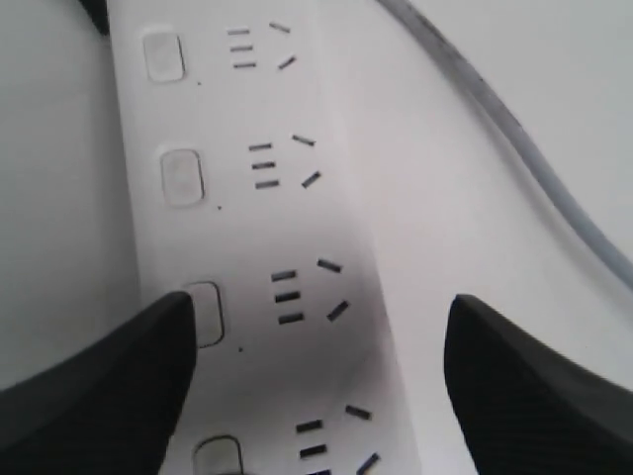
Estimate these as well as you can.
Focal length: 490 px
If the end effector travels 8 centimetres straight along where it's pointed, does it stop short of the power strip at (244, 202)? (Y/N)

N.

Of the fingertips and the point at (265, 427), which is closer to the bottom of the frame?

The point at (265, 427).

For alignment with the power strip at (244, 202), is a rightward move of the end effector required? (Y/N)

N.

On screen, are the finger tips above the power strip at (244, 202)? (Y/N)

N.

